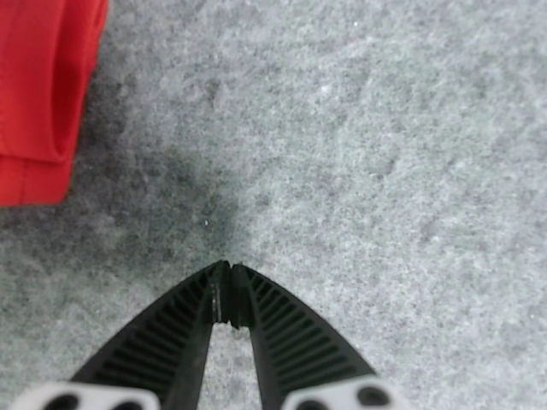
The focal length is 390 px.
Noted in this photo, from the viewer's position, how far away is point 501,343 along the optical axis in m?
0.14

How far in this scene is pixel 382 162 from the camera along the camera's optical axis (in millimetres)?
133

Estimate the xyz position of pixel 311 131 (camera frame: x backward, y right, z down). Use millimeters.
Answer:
(-133, 15, -24)

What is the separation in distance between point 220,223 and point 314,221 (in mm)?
33

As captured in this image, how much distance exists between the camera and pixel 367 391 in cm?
7.4

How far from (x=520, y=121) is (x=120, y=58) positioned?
137 mm

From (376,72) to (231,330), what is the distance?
10.5 centimetres

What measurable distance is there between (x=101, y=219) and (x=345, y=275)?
0.295ft

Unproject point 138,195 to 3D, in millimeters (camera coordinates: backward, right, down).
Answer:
(-139, -46, -2)

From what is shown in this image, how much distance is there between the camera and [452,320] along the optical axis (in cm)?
13.8

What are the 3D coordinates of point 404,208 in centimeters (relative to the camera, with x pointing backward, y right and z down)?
(-13.5, 4.8, 0.3)

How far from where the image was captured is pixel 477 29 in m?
0.13

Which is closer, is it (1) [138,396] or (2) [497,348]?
(1) [138,396]

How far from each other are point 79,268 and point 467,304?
140 millimetres

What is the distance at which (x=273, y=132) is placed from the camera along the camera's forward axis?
5.28 inches

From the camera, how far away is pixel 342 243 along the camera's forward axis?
0.14 metres

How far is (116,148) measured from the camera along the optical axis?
0.450ft

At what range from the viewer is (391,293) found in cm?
13.8

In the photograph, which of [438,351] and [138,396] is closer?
[138,396]

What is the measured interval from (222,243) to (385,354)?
0.07 meters
